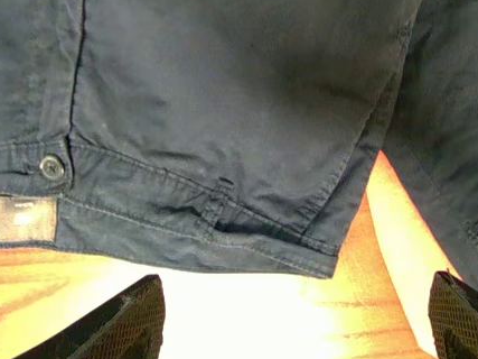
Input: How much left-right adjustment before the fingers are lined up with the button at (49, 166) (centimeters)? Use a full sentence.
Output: Lining my fingers up with the button at (49, 166) takes a sideways move of 16.6 cm to the left.
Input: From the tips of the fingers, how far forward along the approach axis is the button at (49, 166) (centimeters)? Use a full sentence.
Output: Along where the gripper points, the separation between its tips and the button at (49, 166) is 14.9 cm.
